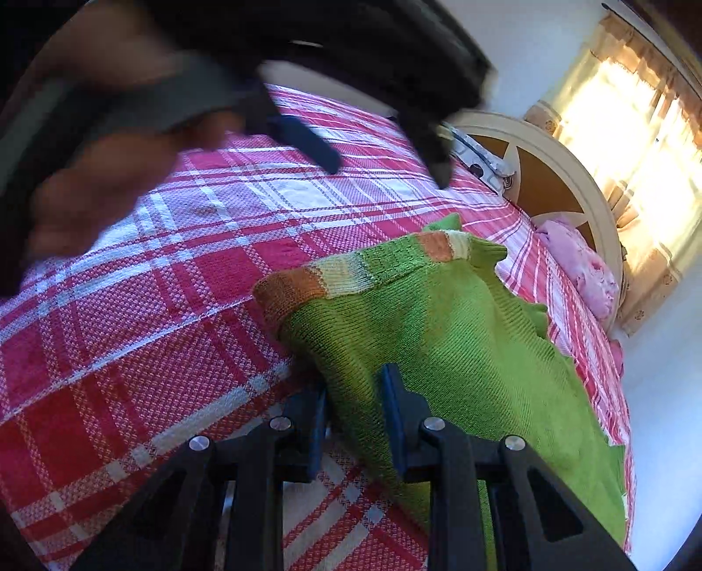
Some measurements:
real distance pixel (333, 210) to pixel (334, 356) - 15 cm.
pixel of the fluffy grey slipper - Fluffy grey slipper not visible.
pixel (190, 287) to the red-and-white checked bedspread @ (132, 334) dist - 4 cm.
